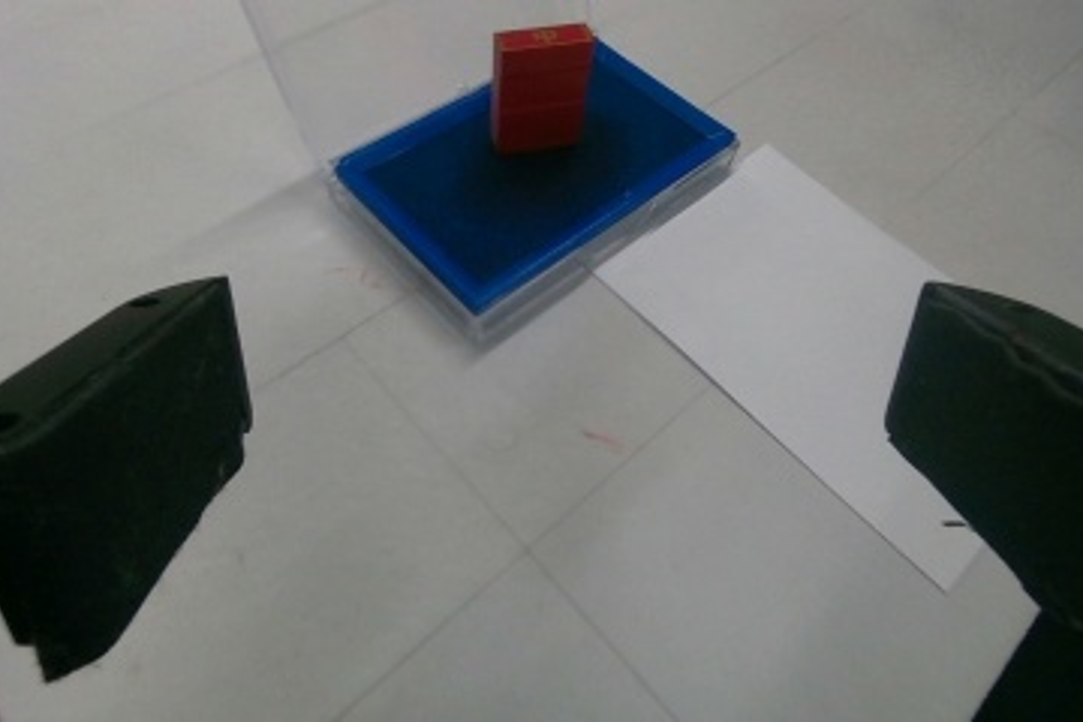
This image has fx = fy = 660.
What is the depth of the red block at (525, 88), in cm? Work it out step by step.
Physical size ≈ 3.2 cm
Edges: (491, 88), (585, 88)
Size in pixels = 585 - 491 = 94 px
Distance = focal length × physical size / size in pixels = 660 × 3.2 / 94 = 22.5 cm
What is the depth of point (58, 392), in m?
0.060
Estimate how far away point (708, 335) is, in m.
0.223
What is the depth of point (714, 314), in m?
0.228
